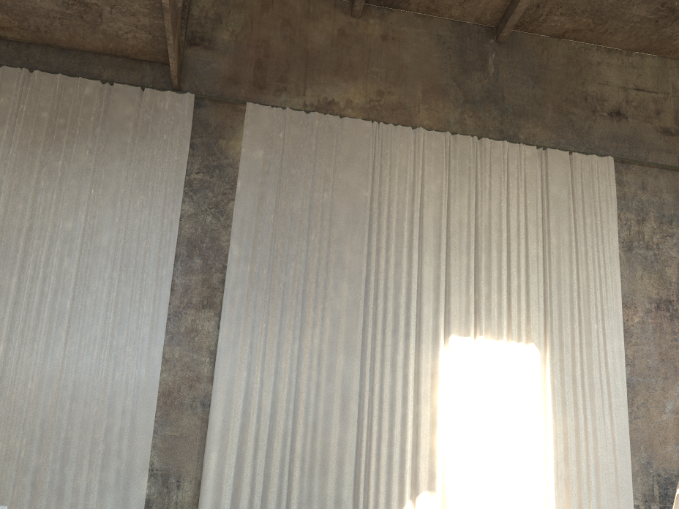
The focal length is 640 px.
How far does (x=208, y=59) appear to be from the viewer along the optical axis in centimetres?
1328

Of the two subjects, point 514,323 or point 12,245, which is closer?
point 12,245

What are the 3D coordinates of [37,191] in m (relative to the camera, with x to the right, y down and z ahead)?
(-5.30, -1.08, 11.50)

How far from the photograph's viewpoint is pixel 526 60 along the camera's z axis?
1469 cm

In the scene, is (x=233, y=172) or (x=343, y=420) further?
(x=233, y=172)

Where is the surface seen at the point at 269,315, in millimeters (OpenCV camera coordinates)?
(-1239, 1084, 11350)

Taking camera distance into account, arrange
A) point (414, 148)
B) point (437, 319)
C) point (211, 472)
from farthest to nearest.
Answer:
point (414, 148)
point (437, 319)
point (211, 472)

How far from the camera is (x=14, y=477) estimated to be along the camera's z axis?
970cm

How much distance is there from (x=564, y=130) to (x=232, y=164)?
707 centimetres

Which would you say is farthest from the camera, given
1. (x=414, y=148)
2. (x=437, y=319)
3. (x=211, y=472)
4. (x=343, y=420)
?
(x=414, y=148)

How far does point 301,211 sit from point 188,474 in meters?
5.13

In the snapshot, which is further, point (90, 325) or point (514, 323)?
point (514, 323)

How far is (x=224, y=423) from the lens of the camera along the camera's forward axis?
10.5 meters

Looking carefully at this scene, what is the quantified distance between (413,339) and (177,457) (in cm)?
465

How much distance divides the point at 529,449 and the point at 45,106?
424 inches

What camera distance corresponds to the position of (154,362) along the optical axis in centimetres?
1075

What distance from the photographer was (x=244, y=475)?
1021 cm

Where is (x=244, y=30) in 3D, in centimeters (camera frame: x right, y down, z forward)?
(-191, -445, 1368)

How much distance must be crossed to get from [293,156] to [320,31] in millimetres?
3072

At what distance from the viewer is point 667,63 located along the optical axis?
50.5 feet

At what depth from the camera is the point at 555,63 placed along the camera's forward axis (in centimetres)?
1480

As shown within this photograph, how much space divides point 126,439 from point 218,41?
7988 mm

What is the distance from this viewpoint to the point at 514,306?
12.3m
